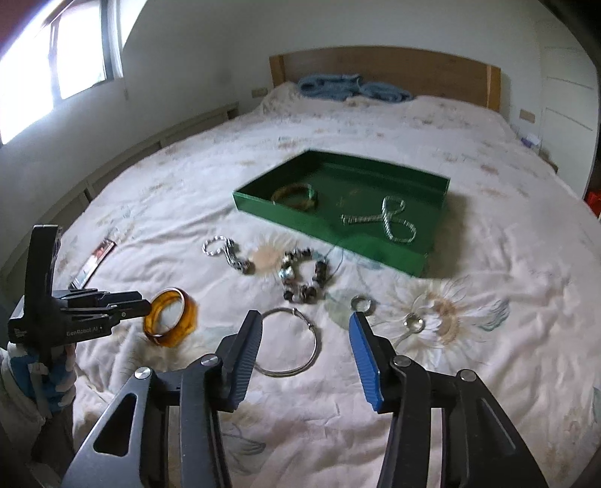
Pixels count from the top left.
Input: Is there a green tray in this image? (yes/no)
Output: Yes.
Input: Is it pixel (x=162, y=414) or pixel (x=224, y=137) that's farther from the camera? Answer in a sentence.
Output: That would be pixel (x=224, y=137).
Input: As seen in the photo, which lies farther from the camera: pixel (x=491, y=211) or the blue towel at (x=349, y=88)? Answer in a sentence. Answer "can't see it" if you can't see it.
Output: The blue towel at (x=349, y=88) is more distant.
